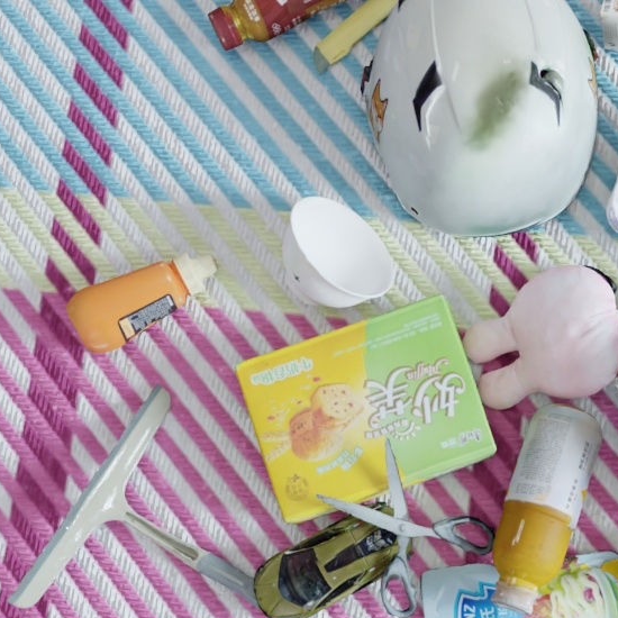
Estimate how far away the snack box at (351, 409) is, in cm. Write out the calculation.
Endpoints: (257, 445), (472, 371)
True span ≈ 21.3 cm
Span in the image = sqrt((472 - 257)^2 + (445 - 371)^2) = 227 px
Focal length ≈ 1030 px
Depth = focal length * true span / span in the image = 1030 * 21.3 / 227 = 96.6 cm
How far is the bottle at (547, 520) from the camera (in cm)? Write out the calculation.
Endpoints: (571, 407), (512, 609)
True span ≈ 19.0 cm
Span in the image = sqrt((571 - 512)^2 + (609 - 407)^2) = 210 px
Depth = focal length * true span / span in the image = 1030 * 19.0 / 210 = 93.2 cm
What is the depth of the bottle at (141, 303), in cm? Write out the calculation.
Endpoints: (71, 324), (216, 270)
True span ≈ 15.1 cm
Span in the image = sqrt((216 - 71)^2 + (324 - 270)^2) = 155 px
Depth = focal length * true span / span in the image = 1030 * 15.1 / 155 = 100.3 cm
